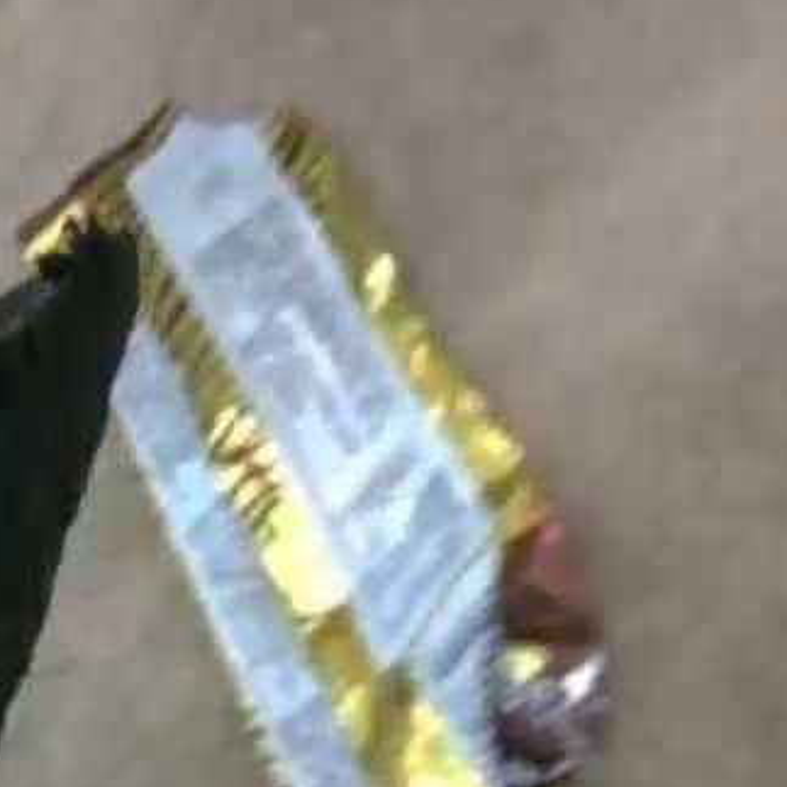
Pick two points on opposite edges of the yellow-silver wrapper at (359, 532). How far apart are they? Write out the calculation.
Real size ≈ 7.4 cm
Edges: (203, 606), (521, 457)
Size in the image = √((521 − 203)² + (606 − 457)²) = 351 px
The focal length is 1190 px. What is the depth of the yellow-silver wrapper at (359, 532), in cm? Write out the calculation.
Distance from the camera = focal length × real size / size in the image = 1190 × 7.4 / 351 = 25.1 cm
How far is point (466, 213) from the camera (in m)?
0.294
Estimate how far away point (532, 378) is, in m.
0.273
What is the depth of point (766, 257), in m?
0.274
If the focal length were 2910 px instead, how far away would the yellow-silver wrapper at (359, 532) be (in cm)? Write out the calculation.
Distance from the camera = focal length × real size / size in the image = 2910 × 7.4 / 351 = 61.4 cm
